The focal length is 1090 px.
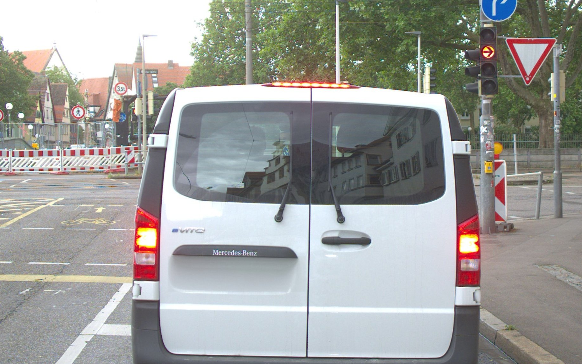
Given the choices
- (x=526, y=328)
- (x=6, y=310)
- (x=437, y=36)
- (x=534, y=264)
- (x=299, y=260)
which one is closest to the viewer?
(x=299, y=260)

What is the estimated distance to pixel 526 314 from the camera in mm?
9640

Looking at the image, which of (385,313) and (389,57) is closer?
(385,313)

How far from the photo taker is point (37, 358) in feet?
26.0

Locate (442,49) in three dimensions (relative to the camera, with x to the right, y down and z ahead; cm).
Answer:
(677, -586, 4858)

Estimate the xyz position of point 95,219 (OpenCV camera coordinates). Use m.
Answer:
(-3.57, 0.68, 19.90)

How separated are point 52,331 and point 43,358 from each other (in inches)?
46.2

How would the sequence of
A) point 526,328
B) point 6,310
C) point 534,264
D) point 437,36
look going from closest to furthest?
point 526,328 < point 6,310 < point 534,264 < point 437,36

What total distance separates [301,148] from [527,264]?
872 centimetres

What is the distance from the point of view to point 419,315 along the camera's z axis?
17.9 ft

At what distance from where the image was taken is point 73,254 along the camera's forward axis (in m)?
14.5

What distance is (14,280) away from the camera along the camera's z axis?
11.9m

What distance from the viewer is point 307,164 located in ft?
17.8

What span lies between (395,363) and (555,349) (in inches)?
115

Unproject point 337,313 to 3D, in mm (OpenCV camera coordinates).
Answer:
(234, 654, 5473)

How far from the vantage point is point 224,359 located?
214 inches

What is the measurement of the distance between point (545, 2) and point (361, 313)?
4449 cm

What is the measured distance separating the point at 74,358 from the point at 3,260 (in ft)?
20.0

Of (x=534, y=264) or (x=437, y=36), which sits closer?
(x=534, y=264)

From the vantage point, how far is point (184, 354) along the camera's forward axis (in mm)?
5486

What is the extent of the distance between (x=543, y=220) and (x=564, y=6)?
3398 cm

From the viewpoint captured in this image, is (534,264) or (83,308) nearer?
(83,308)

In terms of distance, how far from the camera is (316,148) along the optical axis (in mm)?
5449
